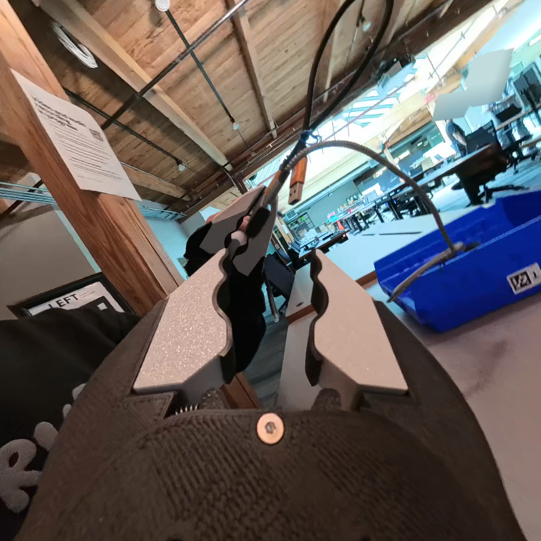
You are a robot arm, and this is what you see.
From this vantage point, how far off is the surface at (x=323, y=88)? Answer: roughly 4.49 meters
What's the camera's distance to the surface at (x=447, y=54)? Answer: roughly 4.78 meters
Would the surface at (x=425, y=377) be more than 0.03 meters from the camera in this shot? (Y/N) Answer: Y
Is the surface at (x=42, y=370) farther from the camera than the surface at (x=179, y=77)? (Y/N) Answer: N
depth of the surface at (x=357, y=342) Answer: roughly 0.07 meters
Guess how far the surface at (x=327, y=75) is from the lens. Answer: roughly 4.03 meters
